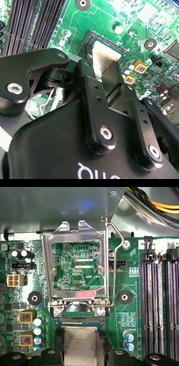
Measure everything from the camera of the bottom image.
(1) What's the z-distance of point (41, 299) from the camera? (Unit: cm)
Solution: roughly 16.7 cm
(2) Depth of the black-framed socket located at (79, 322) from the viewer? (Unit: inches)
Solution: roughly 6.5 in
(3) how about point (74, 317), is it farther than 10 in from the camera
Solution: nope
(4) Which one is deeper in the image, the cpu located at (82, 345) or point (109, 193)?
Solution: the cpu located at (82, 345)
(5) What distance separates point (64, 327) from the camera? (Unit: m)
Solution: roughly 0.163 m
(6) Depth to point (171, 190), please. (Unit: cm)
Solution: roughly 18.3 cm
